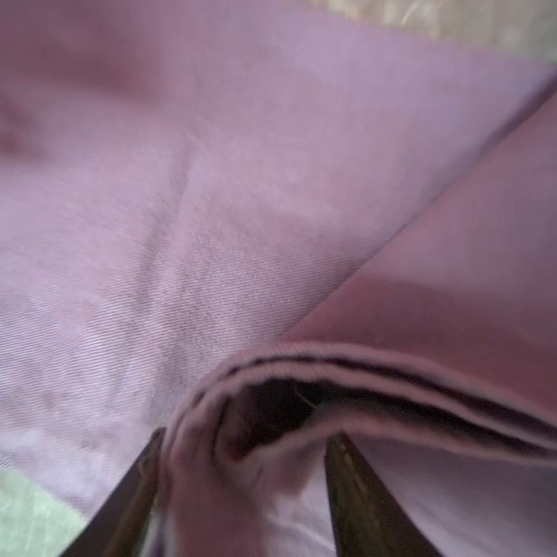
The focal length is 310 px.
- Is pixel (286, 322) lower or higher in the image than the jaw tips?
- Higher.
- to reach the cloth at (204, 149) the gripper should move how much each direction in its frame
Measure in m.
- Left by 0.020 m, up by 0.070 m and forward by 0.098 m.
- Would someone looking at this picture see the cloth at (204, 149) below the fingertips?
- No.
